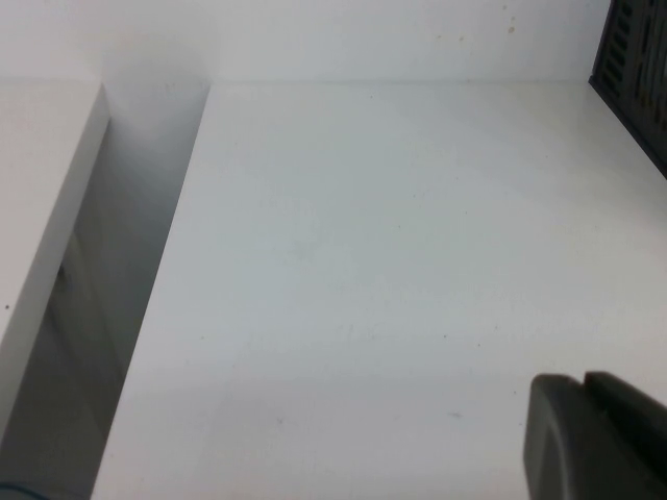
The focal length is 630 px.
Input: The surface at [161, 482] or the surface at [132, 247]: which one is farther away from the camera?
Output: surface at [132, 247]
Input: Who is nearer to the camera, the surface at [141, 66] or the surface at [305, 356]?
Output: surface at [305, 356]
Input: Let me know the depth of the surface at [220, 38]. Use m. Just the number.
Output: 0.537
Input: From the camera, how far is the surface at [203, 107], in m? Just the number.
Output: 0.577
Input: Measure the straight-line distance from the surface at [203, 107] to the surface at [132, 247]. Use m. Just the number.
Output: 0.190
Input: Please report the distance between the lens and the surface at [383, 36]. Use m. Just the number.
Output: 0.544
